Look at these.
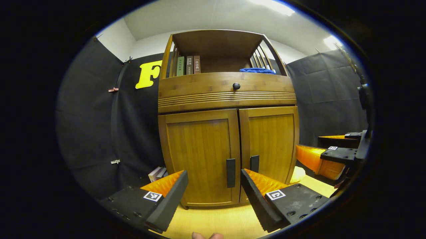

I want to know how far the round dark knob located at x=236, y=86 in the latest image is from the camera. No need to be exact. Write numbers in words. thirteen inches
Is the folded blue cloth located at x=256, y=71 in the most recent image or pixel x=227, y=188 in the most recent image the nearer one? pixel x=227, y=188 in the most recent image
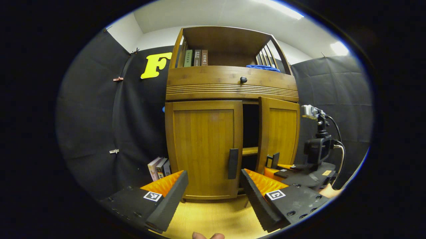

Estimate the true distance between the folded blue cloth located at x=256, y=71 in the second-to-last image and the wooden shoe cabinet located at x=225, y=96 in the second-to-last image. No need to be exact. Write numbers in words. ten inches
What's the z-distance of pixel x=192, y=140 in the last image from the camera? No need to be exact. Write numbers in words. fourteen inches
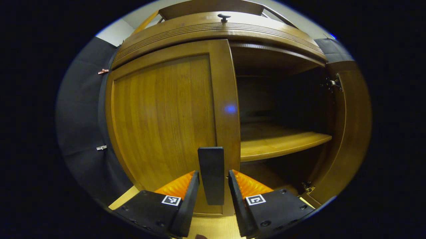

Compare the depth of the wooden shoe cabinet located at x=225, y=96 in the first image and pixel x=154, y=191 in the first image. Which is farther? the wooden shoe cabinet located at x=225, y=96 in the first image
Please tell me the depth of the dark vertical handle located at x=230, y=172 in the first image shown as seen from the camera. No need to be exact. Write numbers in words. thirteen inches
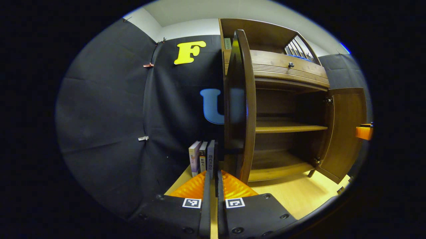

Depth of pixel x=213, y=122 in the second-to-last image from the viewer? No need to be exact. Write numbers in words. six inches
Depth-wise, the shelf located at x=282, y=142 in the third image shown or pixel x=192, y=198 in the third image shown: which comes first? pixel x=192, y=198 in the third image shown
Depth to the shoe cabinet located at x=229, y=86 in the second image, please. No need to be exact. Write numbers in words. fourteen inches
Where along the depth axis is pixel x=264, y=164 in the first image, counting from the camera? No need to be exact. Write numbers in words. fourteen inches
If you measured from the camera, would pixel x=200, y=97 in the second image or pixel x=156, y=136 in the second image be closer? pixel x=200, y=97 in the second image
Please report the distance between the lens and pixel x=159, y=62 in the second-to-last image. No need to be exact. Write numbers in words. five inches
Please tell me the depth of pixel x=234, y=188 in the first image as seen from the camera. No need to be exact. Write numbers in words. fourteen inches
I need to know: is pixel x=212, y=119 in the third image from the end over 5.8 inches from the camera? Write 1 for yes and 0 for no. 1
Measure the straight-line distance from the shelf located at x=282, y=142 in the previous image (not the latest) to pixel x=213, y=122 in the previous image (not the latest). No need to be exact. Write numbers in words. six inches
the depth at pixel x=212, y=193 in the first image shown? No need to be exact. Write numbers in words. fourteen inches
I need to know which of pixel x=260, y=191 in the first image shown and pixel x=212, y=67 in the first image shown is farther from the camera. pixel x=212, y=67 in the first image shown
